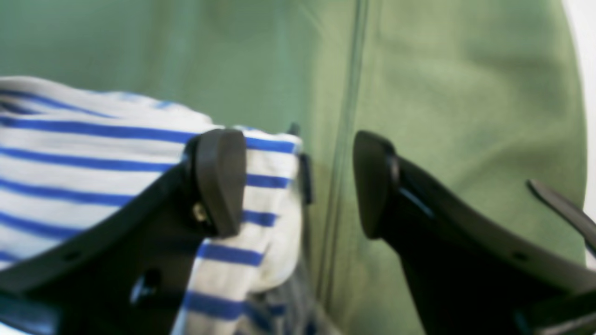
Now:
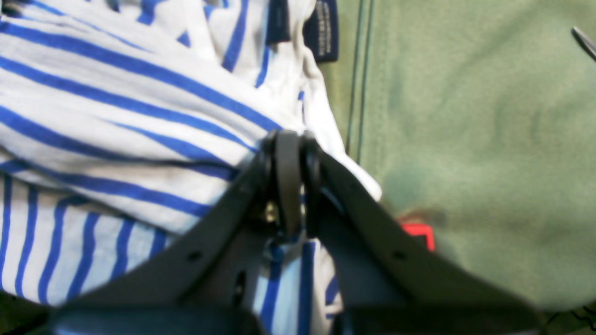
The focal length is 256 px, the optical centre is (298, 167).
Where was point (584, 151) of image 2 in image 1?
hidden
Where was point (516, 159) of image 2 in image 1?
hidden
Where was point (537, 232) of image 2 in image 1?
out of view
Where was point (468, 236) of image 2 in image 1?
out of view
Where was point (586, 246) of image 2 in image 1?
out of view
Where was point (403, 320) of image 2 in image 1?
on the gripper
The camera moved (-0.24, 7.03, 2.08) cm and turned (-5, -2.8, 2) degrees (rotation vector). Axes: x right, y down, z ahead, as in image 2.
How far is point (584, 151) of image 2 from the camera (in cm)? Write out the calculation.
Match in image 1: hidden, so can't triangulate
Depth by eye ≈ 13.4 cm
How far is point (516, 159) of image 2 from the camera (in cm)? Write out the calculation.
Match in image 1: hidden, so can't triangulate
Depth by eye ≈ 13.4 cm
